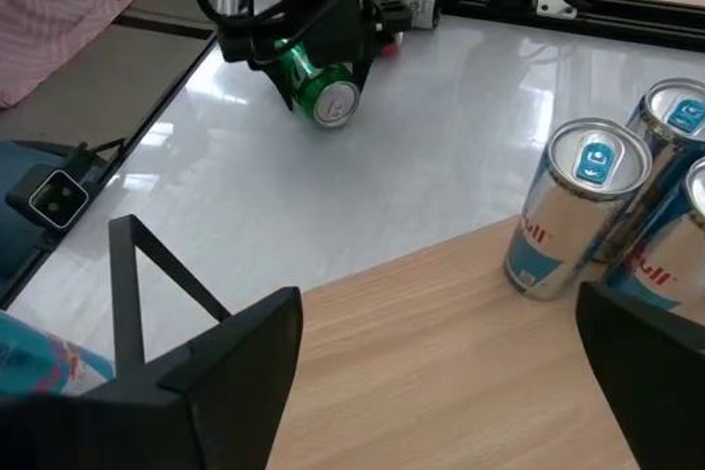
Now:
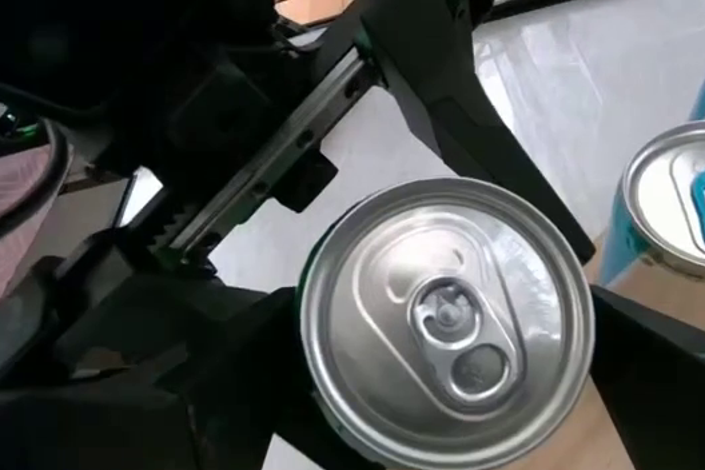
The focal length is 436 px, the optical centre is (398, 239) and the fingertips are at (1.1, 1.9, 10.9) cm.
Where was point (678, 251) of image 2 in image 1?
[562, 172]
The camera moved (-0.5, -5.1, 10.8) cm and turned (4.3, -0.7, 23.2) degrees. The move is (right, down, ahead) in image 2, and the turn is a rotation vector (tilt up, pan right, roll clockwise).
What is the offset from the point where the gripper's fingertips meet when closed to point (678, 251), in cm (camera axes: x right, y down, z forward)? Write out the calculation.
Match in image 1: (562, 172)
Lens distortion: small
With the camera's turn undone = (562, 172) rotated by (-4.3, 0.7, -23.2) degrees = (533, 145)
Shift in x = 533 - 678 = -145 px
Pixels from centre = 533 - 398 = 135 px
Depth = (focal length * move right - pixels from centre * move ahead) / shift = (436 * (-0.5) - 135 * 10.8) / (-145) = (-218 - 1458) / (-145) = -1676 / (-145) = 11.6 cm
Right of the camera = (x - centre x) * depth / focal length = (678 - 398) * 11.6 / 436 = 7.4 cm
Down from the camera = (y - centre y) * depth / focal length = (251 - 239) * 11.6 / 436 = 0.3 cm
From the fingertips = (right, down, depth) - fingertips = (7.4, 0.3, 11.6) - (1.1, 1.9, 10.9) = (6.3, -1.6, 0.7) cm
Between the fingers? no
